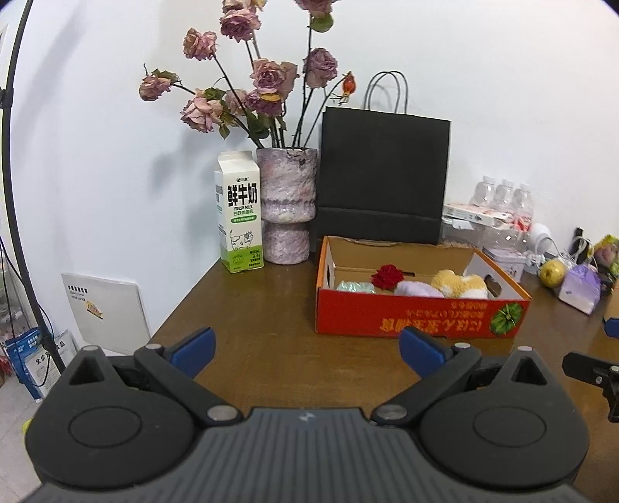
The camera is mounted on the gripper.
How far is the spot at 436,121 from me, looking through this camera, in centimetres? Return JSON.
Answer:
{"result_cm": 47}
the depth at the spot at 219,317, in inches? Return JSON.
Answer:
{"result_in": 16}
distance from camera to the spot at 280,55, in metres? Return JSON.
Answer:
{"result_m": 0.55}
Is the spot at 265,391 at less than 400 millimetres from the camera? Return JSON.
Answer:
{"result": true}
